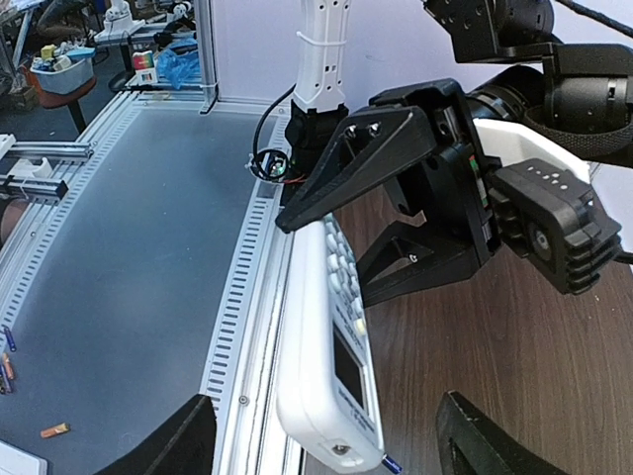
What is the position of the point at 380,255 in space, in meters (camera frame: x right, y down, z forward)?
(0.035, 0.012, 0.199)

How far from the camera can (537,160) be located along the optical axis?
0.362 ft

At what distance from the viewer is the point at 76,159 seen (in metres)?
0.57

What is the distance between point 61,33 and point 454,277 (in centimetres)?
424.5

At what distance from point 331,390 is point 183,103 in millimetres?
786

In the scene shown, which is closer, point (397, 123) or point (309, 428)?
point (309, 428)

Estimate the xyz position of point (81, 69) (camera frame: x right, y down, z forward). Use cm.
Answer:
(-119.8, -82.8, 123.7)

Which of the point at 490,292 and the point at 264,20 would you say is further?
the point at 264,20

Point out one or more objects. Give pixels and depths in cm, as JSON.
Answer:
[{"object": "remote", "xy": [331, 376], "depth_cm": 7.9}]

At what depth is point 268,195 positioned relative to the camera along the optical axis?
549mm

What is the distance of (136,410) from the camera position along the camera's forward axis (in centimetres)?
32.7

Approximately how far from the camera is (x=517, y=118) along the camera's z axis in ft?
0.54

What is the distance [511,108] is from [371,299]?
0.450 feet

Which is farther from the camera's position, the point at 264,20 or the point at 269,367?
the point at 264,20

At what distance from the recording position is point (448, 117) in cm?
14.2

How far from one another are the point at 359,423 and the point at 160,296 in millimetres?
414

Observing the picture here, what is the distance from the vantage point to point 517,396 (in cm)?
37.6

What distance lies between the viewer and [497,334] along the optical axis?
0.43 meters
